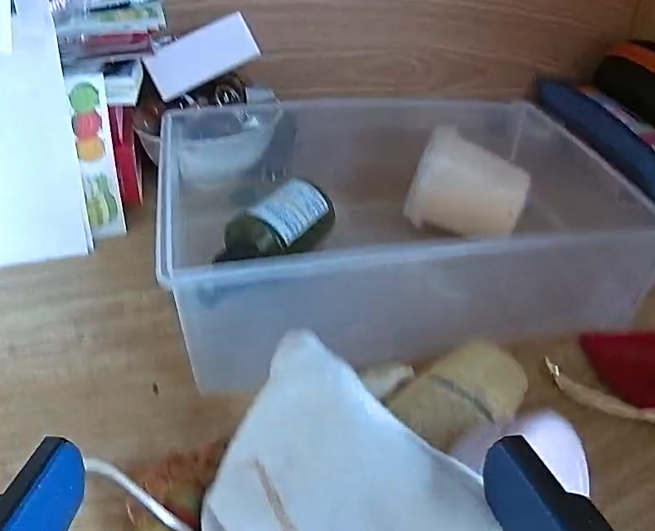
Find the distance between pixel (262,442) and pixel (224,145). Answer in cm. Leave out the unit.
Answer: 21.3
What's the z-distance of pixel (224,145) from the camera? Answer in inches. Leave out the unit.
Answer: 12.2
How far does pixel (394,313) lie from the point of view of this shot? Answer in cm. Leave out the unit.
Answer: 21.8
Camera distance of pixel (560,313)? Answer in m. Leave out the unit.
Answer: 0.253
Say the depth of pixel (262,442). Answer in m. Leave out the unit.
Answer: 0.147
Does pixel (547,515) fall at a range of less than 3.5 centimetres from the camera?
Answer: no
